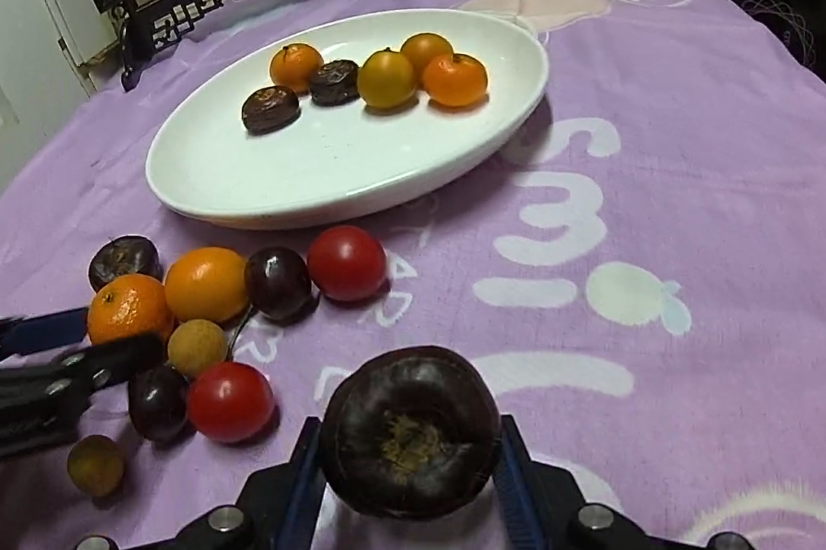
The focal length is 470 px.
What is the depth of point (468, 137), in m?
0.24
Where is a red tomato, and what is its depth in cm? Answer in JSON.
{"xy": [345, 262], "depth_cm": 17.6}
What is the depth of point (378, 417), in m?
0.10
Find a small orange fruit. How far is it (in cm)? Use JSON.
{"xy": [455, 79], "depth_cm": 24.3}
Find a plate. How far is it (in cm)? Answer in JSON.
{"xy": [341, 162], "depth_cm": 24.7}
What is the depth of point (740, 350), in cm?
14.1
